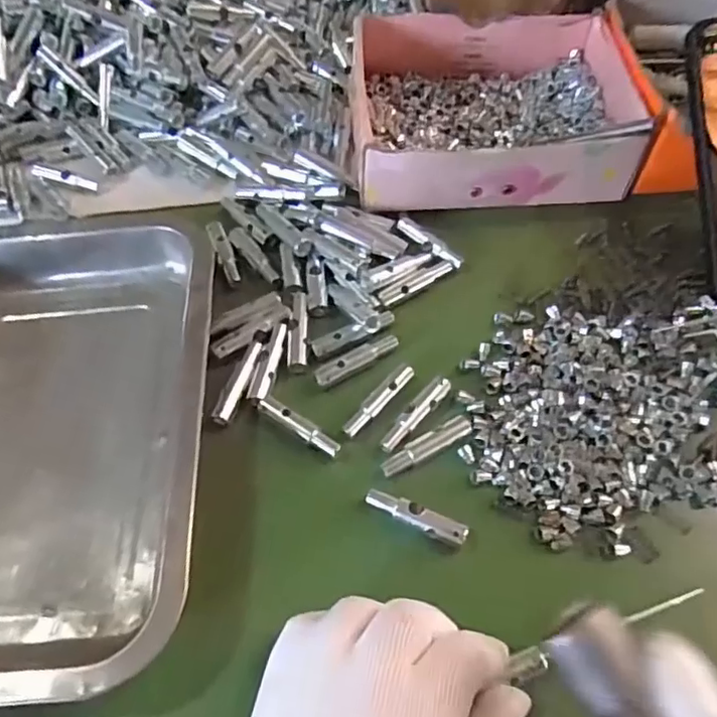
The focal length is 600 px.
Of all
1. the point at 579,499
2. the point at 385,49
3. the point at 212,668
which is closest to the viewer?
the point at 212,668

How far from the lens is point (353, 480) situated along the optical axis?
12.31 inches

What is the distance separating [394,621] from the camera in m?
0.237

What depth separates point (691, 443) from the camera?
0.309 m

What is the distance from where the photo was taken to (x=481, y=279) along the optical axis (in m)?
0.373

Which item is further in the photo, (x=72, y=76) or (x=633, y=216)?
(x=72, y=76)

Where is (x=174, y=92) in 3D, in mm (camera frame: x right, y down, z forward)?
(-135, -196, 443)

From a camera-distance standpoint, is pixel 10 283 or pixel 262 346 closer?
pixel 262 346

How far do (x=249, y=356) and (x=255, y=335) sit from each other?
1.5 centimetres

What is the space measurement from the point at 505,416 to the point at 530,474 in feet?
0.111

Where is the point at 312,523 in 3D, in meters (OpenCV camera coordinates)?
(-0.023, 0.084, 0.305)

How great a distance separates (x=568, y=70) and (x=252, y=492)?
362mm

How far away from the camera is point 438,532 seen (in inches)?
11.32

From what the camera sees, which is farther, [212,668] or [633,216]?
[633,216]

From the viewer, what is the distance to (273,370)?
13.38 inches

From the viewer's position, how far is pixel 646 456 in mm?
305

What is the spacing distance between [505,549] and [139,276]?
0.273m

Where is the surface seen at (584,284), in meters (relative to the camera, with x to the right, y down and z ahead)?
(0.136, -0.045, 0.363)

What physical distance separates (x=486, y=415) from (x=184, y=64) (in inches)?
13.16

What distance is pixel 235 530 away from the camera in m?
0.305

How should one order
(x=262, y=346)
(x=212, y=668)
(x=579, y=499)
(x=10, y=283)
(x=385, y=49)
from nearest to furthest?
(x=212, y=668)
(x=579, y=499)
(x=262, y=346)
(x=10, y=283)
(x=385, y=49)

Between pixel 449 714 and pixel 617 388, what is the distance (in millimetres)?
189

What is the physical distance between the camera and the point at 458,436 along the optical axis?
0.314 meters
